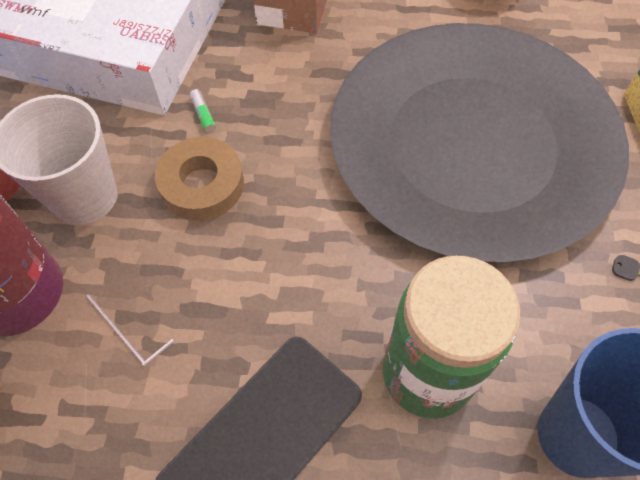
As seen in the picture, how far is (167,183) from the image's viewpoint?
1.695 feet

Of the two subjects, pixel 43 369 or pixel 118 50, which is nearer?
pixel 43 369

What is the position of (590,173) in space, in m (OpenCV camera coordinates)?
(0.226, -0.056, 0.526)

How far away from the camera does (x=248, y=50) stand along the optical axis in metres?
0.611

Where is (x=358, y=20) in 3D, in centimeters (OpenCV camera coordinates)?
(3.8, -21.9, 62.9)

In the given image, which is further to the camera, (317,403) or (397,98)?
(397,98)

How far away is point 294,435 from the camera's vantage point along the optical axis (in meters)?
0.432

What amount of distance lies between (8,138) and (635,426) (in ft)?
1.596

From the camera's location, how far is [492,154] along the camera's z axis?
1.794 ft

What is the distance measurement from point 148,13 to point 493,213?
345 mm

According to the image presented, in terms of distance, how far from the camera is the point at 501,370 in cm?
46.1

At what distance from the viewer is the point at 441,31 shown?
595 millimetres

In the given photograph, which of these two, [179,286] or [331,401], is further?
[179,286]

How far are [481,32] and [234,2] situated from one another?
24.9 cm

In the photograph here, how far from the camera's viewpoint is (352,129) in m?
0.546

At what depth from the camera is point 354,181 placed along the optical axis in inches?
20.33

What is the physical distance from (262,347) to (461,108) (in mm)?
281
